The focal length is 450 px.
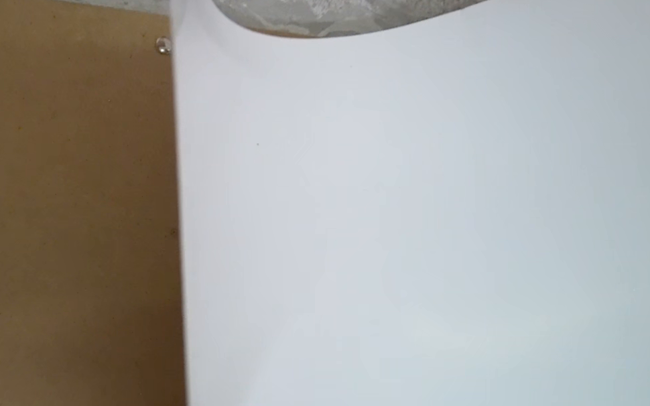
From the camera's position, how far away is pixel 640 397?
7.13 inches

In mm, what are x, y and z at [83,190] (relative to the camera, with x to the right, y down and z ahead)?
(-93, -4, 158)

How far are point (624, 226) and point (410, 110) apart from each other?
8.0 centimetres

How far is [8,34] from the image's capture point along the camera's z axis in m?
0.153

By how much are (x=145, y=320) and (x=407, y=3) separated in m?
0.181

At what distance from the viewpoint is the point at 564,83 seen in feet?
0.674

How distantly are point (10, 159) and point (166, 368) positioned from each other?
0.096m

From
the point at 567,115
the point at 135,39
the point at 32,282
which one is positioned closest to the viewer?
the point at 32,282

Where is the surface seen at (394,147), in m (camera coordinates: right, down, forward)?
(0.023, -0.019, 0.176)

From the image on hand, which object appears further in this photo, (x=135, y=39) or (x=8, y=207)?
(x=135, y=39)

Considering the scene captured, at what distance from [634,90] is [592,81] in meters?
0.016

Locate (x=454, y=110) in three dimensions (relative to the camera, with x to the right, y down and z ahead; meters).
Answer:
(0.046, -0.033, 0.191)

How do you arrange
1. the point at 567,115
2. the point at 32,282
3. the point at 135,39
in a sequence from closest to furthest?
the point at 32,282 → the point at 135,39 → the point at 567,115

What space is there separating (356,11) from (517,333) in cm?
14.0

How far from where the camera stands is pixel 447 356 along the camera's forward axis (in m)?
0.159

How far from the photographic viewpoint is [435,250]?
0.166m

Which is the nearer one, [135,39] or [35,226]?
[35,226]

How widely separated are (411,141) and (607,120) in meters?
0.074

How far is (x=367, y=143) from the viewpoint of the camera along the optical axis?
0.573ft

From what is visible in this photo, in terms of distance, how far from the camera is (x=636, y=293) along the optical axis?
0.188m

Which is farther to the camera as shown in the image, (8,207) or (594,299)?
(594,299)

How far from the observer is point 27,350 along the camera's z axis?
0.142 meters

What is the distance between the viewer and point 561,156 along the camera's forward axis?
192 millimetres
